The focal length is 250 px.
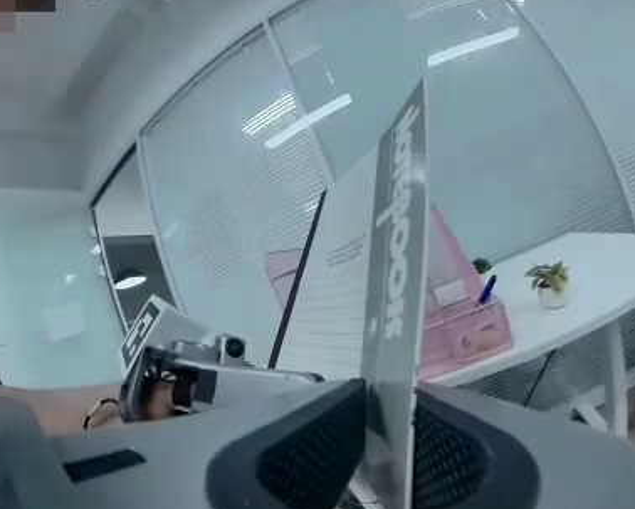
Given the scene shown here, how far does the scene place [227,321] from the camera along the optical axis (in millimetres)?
1282

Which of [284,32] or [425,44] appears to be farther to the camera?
[284,32]

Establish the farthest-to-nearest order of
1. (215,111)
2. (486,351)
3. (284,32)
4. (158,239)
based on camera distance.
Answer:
(158,239)
(215,111)
(284,32)
(486,351)

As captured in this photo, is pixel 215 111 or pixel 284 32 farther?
pixel 215 111

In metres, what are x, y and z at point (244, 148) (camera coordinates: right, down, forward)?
(-0.358, -0.496, 1.178)

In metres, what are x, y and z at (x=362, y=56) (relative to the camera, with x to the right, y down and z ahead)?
(0.149, -0.845, 0.914)

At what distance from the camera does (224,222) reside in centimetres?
124.6

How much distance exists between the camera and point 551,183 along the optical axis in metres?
0.65

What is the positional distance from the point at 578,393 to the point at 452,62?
1499 millimetres

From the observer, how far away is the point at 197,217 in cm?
132.2

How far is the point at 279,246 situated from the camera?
1123 millimetres

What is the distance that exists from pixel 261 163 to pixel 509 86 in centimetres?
108.7

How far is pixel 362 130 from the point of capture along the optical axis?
93.9 cm

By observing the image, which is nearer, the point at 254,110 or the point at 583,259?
the point at 583,259

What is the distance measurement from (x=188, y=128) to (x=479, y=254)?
1.59 meters

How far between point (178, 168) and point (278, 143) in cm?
66.5

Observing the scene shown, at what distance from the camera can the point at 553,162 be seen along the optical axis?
63.7 cm

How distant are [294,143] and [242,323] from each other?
0.87 meters

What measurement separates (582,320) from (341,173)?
90.0cm

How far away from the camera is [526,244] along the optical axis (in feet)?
2.33

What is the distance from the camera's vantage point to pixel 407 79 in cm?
84.5

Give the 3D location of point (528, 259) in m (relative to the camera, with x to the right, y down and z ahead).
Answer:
(0.650, 0.014, 0.618)

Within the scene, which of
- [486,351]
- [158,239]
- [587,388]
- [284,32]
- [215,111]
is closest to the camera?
[486,351]
